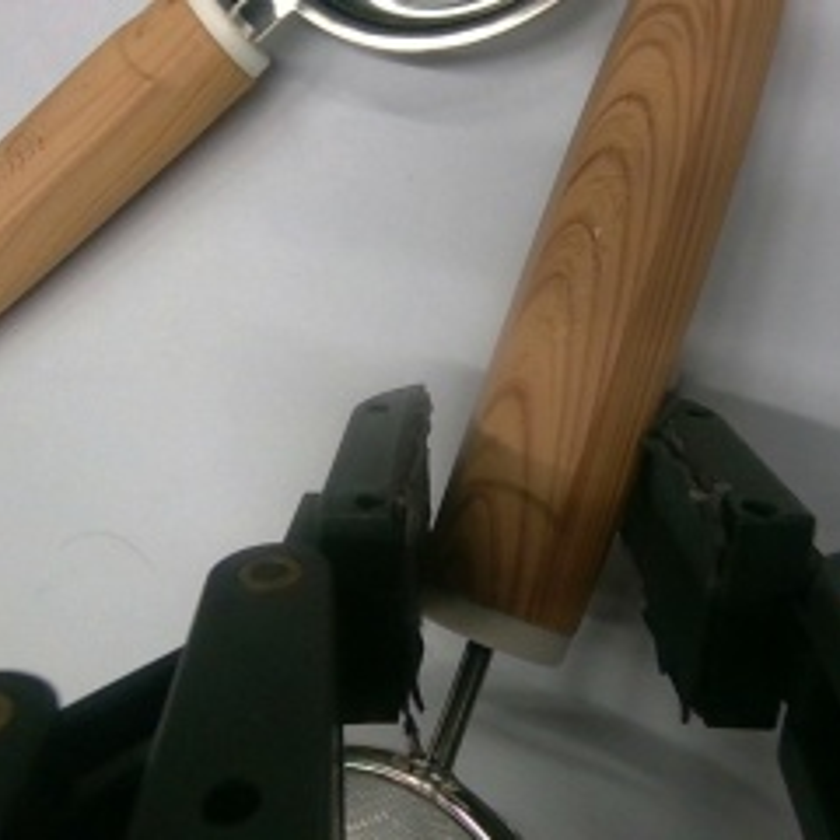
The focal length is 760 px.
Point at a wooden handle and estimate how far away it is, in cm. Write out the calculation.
Pixel: (582, 372)
Edge pixels: (522, 284), (681, 340)
Span in pixels = √((681 − 522)² + (340 − 284)²) = 169 px
True span ≈ 2.0 cm
Depth = focal length × true span ÷ span in pixels = 760 × 2.0 ÷ 169 = 9.0 cm
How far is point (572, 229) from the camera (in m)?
0.089
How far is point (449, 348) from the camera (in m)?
0.125
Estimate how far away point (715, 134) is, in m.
0.087
